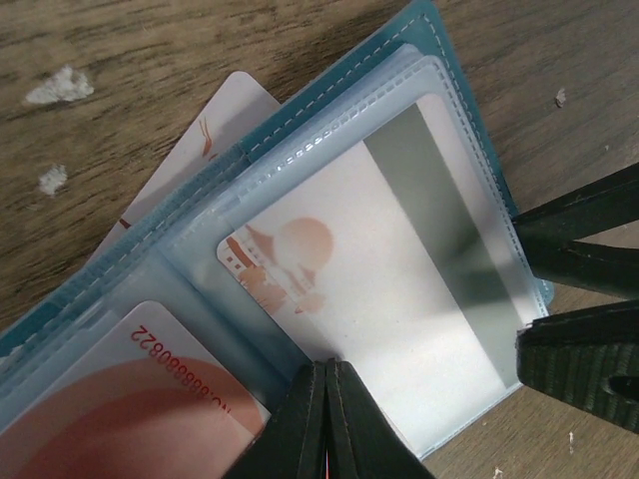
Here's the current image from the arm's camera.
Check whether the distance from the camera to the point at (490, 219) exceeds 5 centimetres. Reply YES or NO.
YES
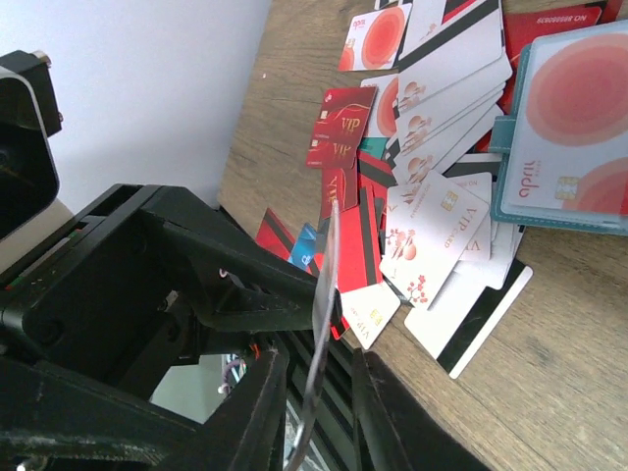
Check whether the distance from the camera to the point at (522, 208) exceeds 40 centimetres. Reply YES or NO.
NO
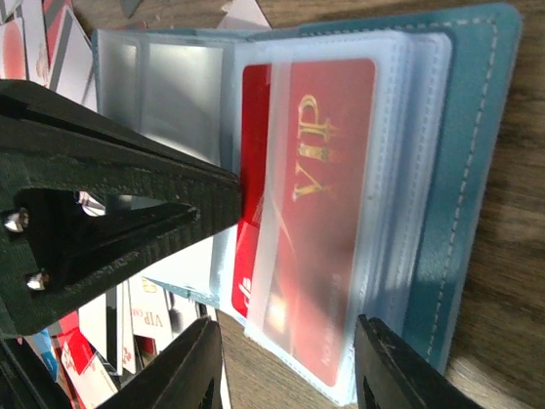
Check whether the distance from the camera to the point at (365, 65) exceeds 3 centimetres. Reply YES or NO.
YES
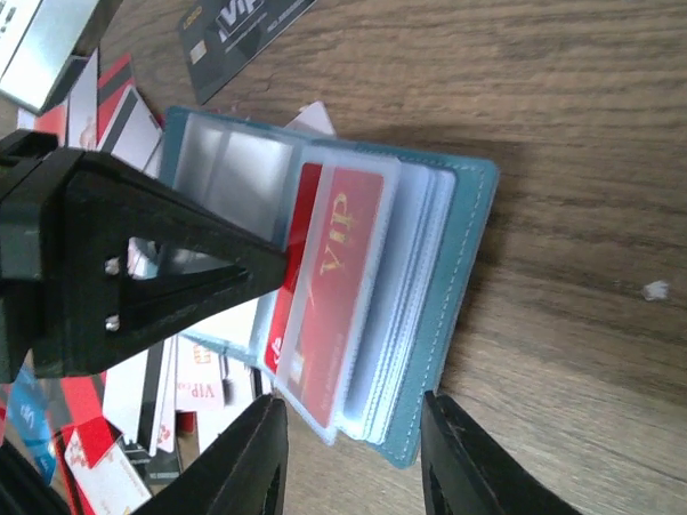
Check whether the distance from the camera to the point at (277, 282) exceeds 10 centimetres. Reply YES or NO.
YES
